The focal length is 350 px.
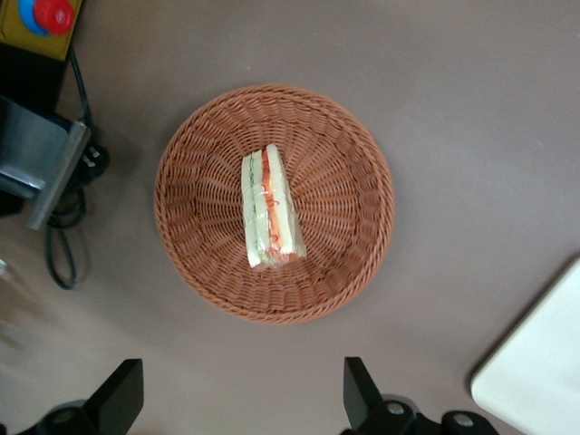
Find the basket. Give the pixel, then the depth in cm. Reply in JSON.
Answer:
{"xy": [190, 246], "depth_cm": 46.6}

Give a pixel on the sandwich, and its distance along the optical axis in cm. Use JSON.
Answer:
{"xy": [270, 211], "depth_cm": 37.1}

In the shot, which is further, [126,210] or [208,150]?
[126,210]

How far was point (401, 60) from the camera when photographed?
1.374 feet

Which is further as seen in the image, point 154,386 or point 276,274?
point 154,386

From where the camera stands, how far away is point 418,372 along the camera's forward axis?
1.673 feet

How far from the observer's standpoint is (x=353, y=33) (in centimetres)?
41.8

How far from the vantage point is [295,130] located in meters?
0.437

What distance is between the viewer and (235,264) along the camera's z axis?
48.6cm

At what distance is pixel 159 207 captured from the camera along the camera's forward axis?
0.436m

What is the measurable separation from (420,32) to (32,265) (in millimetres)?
638

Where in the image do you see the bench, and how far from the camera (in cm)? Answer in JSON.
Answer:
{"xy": [471, 109], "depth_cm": 42.2}

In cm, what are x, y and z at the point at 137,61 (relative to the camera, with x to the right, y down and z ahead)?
(-20.1, -20.9, 45.3)

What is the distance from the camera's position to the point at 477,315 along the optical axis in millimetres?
480

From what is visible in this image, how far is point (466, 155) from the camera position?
1.427ft

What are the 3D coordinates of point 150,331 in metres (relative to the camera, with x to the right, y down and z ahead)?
(-0.220, 0.170, 0.545)

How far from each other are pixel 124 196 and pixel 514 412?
2.097 ft

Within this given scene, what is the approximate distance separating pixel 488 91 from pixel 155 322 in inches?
21.90

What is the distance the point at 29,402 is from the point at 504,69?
2.875 feet

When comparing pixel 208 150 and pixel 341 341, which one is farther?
pixel 341 341
